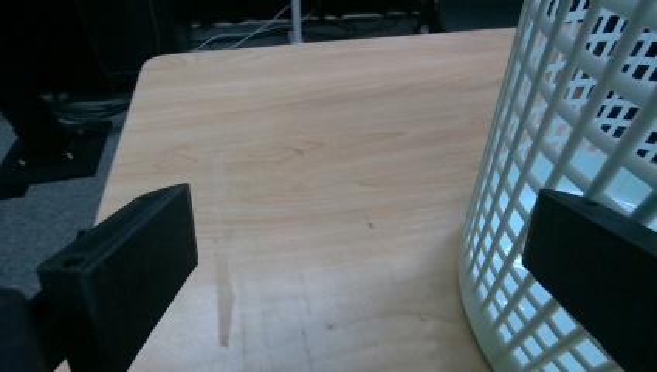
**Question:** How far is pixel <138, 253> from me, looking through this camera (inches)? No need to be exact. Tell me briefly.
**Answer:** About 3 in.

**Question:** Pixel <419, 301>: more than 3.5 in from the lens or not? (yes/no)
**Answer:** yes

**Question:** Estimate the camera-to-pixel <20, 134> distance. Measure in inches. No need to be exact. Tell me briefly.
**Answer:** 40 in.

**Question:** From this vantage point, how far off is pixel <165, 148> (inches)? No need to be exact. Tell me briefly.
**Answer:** It's roughly 11 in from the lens.

